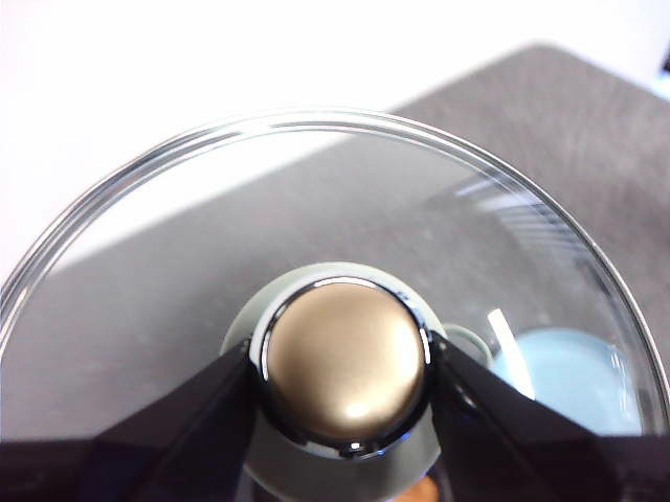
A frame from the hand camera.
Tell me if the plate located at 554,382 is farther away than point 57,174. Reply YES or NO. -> NO
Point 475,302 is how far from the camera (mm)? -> 628 mm
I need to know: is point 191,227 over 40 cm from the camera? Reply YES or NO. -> YES
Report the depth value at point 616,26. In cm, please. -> 116.8 cm
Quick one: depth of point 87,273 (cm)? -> 70.6 cm
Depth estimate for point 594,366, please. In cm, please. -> 55.4 cm
